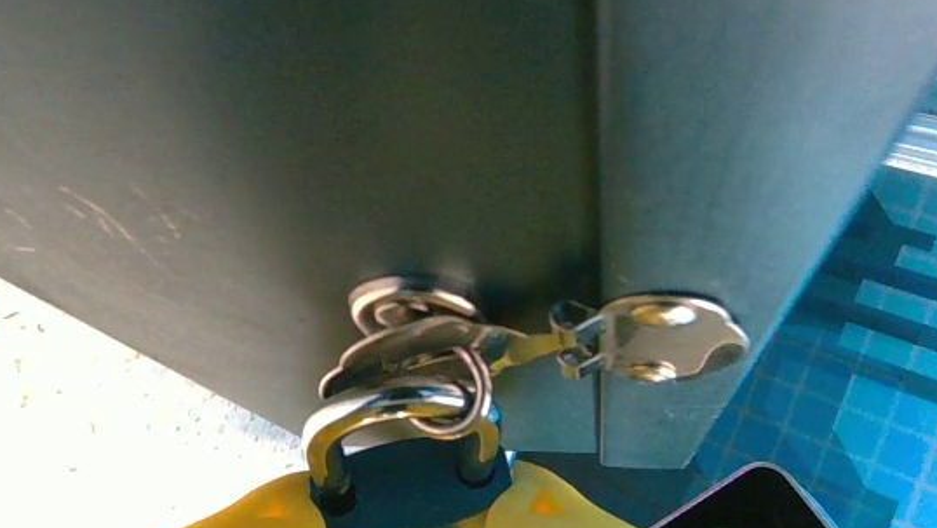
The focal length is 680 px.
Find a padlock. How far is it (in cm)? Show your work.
Position in the image: (403, 504)
Endpoints: (315, 503), (498, 440)
Size in the image = sqrt((498 - 315)^2 + (503 - 440)^2) = 194 px
Physical size: about 2.2 cm
Distance from the camera = focal length * physical size / size in the image = 680 * 2.2 / 194 = 7.7 cm
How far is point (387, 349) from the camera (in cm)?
6.5
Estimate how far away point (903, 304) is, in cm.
59.7
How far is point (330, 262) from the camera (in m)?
0.061
